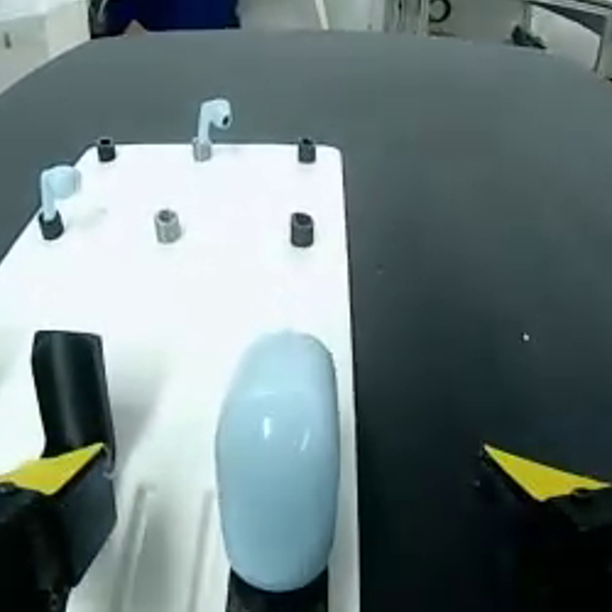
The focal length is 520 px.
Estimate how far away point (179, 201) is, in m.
0.256
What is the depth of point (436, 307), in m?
0.208
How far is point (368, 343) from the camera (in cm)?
19.2
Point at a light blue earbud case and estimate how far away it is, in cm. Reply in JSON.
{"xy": [277, 459], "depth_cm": 8.8}
